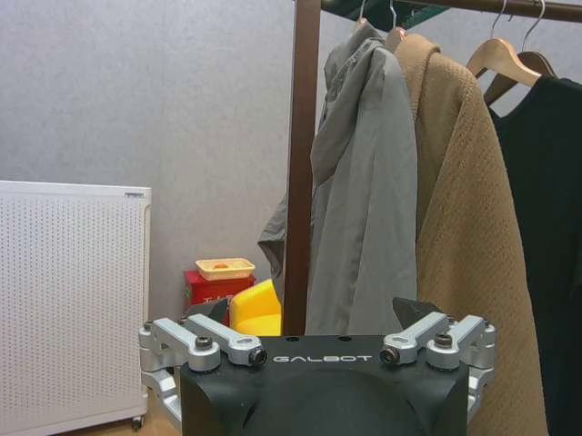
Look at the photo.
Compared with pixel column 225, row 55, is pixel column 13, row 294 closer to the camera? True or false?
True.

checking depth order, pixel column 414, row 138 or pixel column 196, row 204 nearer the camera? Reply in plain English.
The nearer one is pixel column 414, row 138.

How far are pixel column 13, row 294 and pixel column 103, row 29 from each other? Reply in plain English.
Around 1.23 meters.

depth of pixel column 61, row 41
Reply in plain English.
Depth: 1.59 meters.

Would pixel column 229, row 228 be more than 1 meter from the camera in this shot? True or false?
True.

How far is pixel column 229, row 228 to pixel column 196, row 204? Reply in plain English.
Around 0.23 meters.

